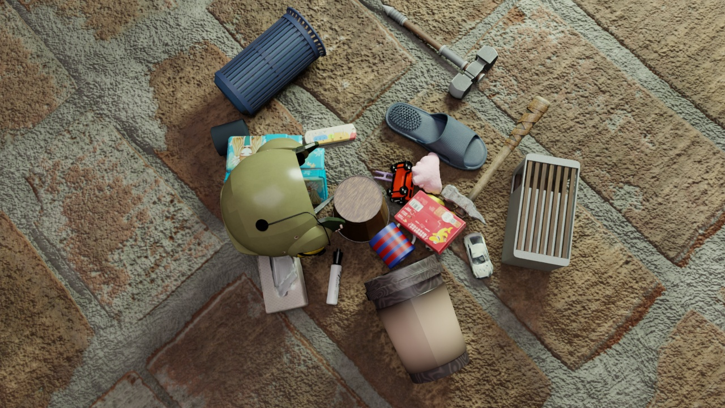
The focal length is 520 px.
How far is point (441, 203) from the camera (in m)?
1.150
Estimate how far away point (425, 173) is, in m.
1.163
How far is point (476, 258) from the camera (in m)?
1.157
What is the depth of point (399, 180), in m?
1.181
